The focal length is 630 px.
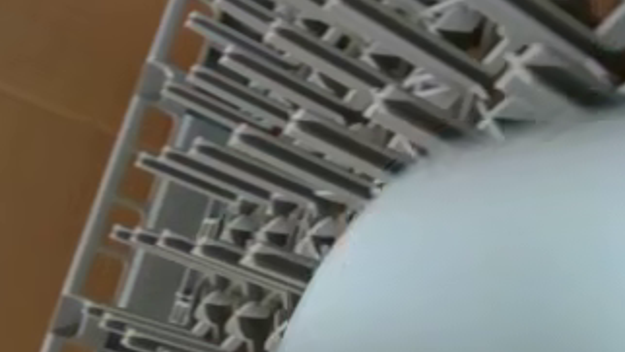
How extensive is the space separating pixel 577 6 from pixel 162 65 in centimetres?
30.7

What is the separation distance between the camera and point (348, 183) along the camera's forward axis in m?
0.315

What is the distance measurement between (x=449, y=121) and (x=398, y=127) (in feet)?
0.055

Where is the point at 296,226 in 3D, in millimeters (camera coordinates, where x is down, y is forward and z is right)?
(29, 363, -11)

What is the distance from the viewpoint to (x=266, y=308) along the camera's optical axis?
0.358 m

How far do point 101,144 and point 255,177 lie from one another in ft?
1.027

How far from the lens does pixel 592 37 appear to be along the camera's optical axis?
0.778 ft

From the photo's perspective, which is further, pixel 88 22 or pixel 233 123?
pixel 88 22

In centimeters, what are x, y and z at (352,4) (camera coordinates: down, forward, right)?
(-6.6, 25.5, 1.4)

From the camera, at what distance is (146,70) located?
477 mm

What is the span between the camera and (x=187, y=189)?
47.5 centimetres

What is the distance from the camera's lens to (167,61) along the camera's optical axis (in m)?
0.487

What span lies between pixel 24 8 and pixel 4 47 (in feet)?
0.137

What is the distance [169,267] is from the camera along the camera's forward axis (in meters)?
0.463

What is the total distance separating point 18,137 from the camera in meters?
0.572
